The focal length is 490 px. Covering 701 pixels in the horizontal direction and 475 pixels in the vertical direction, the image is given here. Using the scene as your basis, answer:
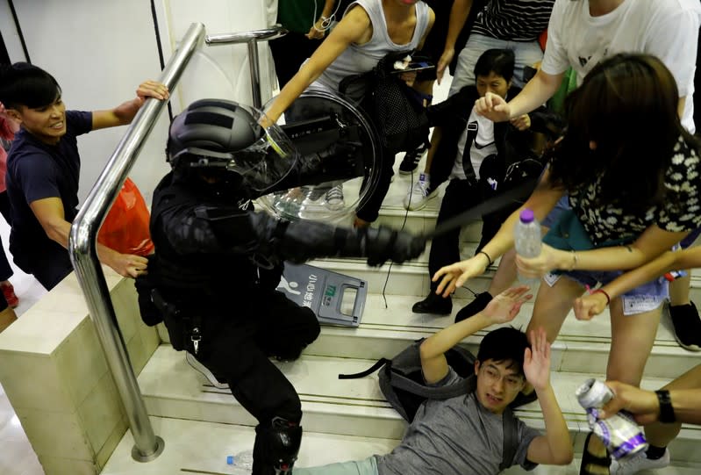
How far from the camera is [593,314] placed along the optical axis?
1.28m

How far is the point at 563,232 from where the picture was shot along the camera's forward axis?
1.44 meters

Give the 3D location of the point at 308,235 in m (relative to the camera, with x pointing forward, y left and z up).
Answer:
(1.19, 0.10, 0.00)

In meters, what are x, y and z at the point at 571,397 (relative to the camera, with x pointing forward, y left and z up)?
(1.94, -0.87, -0.63)

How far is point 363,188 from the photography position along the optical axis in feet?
7.11

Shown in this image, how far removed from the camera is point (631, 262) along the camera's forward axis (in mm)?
1256

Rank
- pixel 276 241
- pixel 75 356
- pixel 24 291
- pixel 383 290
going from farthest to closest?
pixel 24 291 → pixel 383 290 → pixel 75 356 → pixel 276 241

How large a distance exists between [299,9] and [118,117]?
1.07 m

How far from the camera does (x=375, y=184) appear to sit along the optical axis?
6.99 feet

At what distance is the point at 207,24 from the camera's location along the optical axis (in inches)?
86.2

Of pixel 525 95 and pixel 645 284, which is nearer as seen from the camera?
pixel 645 284

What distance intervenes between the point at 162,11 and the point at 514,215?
5.87ft

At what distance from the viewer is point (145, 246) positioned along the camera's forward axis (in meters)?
1.97

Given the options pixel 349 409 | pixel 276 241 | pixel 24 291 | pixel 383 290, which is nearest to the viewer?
pixel 276 241

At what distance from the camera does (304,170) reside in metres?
1.84

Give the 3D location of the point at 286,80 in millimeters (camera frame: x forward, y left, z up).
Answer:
(2764, 358, 879)

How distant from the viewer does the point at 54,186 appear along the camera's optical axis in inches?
66.3

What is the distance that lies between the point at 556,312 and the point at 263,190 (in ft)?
3.26

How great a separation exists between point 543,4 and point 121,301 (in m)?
1.98

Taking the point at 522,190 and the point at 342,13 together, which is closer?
the point at 522,190

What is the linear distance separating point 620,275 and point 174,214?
3.93ft

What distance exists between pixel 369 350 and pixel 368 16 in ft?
4.35

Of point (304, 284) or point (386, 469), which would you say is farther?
point (304, 284)
